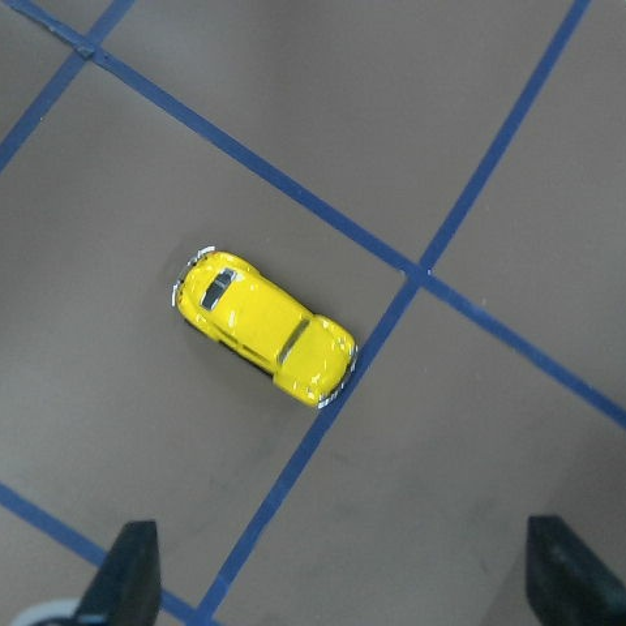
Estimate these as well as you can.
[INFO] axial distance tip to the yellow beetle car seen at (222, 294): 17.3 cm.
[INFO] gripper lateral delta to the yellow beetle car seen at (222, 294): 5.1 cm left.
